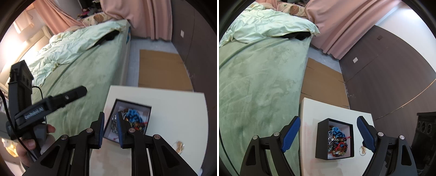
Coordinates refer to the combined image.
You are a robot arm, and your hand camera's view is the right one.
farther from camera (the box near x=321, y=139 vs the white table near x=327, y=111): the white table
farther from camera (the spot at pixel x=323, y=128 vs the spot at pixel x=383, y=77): the spot at pixel x=383, y=77
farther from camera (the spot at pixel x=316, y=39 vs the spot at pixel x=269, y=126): the spot at pixel x=316, y=39
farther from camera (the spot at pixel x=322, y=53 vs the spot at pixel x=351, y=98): the spot at pixel x=322, y=53
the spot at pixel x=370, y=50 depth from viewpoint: 41.1 in
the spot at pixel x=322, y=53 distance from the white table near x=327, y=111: 58.1 in
